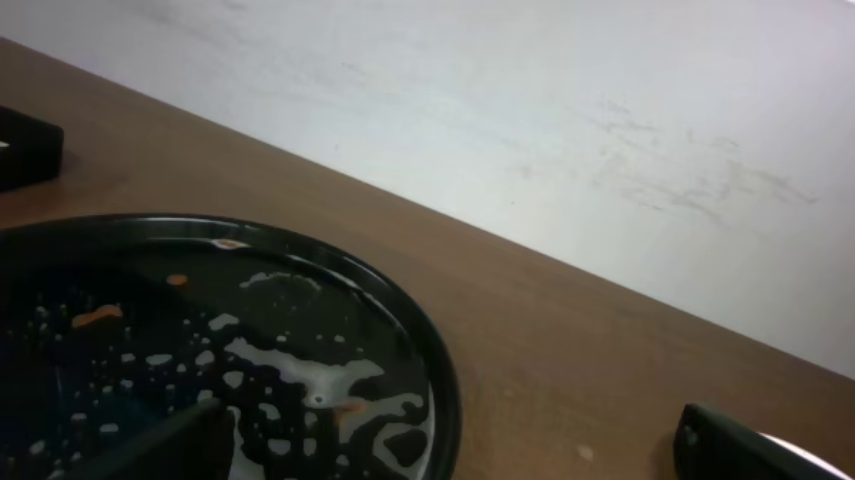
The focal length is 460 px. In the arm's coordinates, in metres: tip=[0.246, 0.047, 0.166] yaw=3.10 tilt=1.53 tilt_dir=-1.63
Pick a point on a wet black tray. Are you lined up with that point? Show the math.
Wet black tray: pixel (168, 311)
Where the gripper would land if it went straight down: below the image
Error right in the image ≈ -0.169 m
Error up in the image ≈ 0.213 m
Image right, in the arm's axes = (cos(yaw), sin(yaw)) = (cos(3.10), sin(3.10)) = (-0.999, 0.042)
Image up, in the arm's axes = (-sin(yaw), cos(yaw)) = (-0.042, -0.999)
Move = error right · image right + error up · image up = -0.169 · (-0.999, 0.042) + 0.213 · (-0.042, -0.999) = (0.160, -0.220) m
New position = tip + move = (0.246, 0.047) + (0.160, -0.220) = (0.406, -0.173) m
Length of the move = √(0.160² + (-0.220)²) = 0.272 m
Lined up (within 0.02 m)? 0.272 ≥ 0.02, so no
